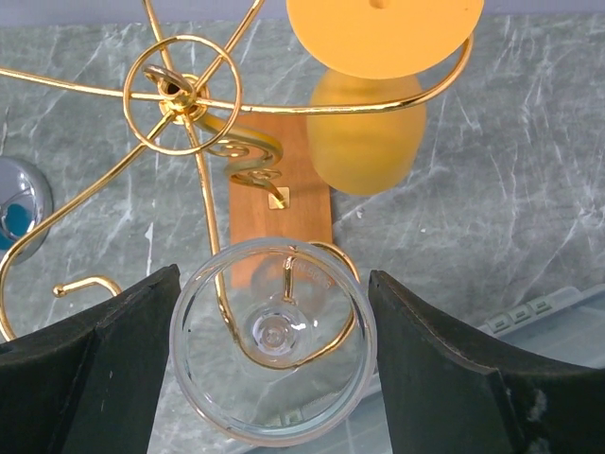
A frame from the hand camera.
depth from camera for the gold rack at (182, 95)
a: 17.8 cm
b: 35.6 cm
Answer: a
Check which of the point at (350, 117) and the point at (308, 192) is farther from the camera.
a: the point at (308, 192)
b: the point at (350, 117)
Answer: a
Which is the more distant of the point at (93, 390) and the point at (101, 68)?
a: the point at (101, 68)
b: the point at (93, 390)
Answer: a
